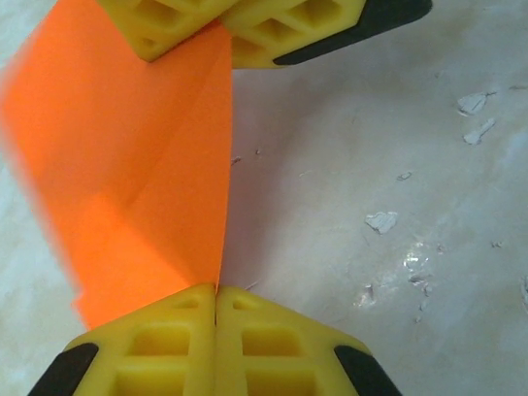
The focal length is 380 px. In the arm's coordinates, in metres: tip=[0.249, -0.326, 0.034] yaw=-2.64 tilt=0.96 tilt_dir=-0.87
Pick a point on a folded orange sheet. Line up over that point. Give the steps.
Folded orange sheet: pixel (127, 164)
Spot straight below the gripper: (236, 315)
Offset right in the image ≈ -0.030 m
Offset up in the image ≈ 0.045 m
Image right, in the arm's axes = (cos(yaw), sin(yaw)) = (cos(-2.64), sin(-2.64)) = (-0.877, -0.481)
Image up, in the arm's axes = (-sin(yaw), cos(yaw)) = (0.481, -0.877)
Move = offset right × image right + offset up × image up = -0.030 × (-0.877, -0.481) + 0.045 × (0.481, -0.877) = (0.048, -0.025) m
New position = tip + move = (0.249, -0.326) + (0.048, -0.025) = (0.297, -0.351) m
Length of the move = √(0.048² + (-0.025)²) = 0.054 m
Lined up to begin with (within 0.02 m)? 0.054 ≥ 0.02, so no
